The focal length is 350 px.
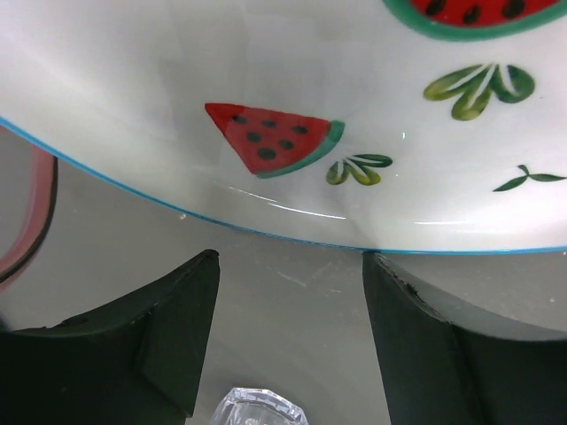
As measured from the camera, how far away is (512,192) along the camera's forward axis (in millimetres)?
105

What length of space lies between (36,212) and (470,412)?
8.57 inches

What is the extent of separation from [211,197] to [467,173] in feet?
0.28

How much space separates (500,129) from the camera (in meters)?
0.10

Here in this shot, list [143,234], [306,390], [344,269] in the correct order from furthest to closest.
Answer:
[306,390]
[143,234]
[344,269]

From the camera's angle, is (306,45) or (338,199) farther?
(338,199)

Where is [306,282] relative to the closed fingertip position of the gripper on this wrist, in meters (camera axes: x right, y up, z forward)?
(0.008, -0.013, 0.014)

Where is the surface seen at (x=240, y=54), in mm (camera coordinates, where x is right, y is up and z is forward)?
(-14, 46, 99)

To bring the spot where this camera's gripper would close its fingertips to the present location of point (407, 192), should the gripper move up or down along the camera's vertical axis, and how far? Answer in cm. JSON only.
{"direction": "up", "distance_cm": 2.6}

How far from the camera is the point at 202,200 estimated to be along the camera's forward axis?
125 mm

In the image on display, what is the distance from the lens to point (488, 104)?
0.309 feet

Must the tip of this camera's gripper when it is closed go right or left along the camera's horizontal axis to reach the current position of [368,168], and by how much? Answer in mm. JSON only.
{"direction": "right", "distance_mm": 25}

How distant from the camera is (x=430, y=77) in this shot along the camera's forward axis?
0.09 meters

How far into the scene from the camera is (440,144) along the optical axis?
0.10 metres

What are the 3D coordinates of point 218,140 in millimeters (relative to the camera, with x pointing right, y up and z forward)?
(-23, 24, 115)

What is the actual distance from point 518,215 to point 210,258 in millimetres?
108

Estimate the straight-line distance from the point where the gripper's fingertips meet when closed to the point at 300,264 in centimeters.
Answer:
1.2

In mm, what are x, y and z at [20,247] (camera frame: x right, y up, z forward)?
(-164, -21, 210)

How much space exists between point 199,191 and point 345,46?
0.223 feet

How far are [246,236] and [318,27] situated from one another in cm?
9.4

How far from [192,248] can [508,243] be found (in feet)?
0.44

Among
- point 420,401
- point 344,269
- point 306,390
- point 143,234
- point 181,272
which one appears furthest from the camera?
point 306,390

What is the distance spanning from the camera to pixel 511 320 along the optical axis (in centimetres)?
7.3

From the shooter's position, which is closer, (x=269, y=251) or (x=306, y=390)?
(x=269, y=251)

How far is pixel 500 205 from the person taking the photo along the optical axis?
108 millimetres

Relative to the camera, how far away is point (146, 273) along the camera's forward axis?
19.1cm

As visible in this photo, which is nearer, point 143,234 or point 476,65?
point 476,65
